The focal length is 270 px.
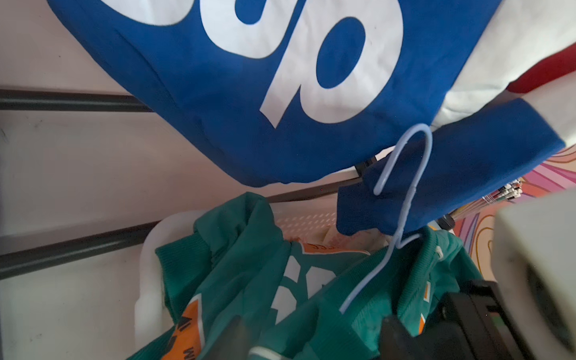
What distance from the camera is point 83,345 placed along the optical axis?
0.858ft

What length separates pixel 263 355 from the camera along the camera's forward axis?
7.37 inches

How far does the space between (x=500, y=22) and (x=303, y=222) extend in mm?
265

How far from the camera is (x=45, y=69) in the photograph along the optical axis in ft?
1.139

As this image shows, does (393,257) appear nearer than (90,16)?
No

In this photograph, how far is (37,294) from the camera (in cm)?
26.2

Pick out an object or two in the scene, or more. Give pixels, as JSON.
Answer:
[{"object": "pale blue hanger", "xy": [403, 212]}]

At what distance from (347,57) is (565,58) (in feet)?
0.413

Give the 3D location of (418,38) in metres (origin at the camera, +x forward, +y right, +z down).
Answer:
(0.151, 0.078, -0.078)

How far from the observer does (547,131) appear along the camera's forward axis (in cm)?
14.2

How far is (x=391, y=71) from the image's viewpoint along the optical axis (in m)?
0.168

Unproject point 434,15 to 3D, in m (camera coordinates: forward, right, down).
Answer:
(0.142, 0.082, -0.086)

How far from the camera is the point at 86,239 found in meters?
0.270

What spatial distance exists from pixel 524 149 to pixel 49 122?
0.445 meters

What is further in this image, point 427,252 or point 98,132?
point 98,132

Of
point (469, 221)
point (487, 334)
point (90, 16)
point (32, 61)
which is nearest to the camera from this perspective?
point (487, 334)

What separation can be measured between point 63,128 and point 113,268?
0.162 metres

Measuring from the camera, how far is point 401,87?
16.8cm
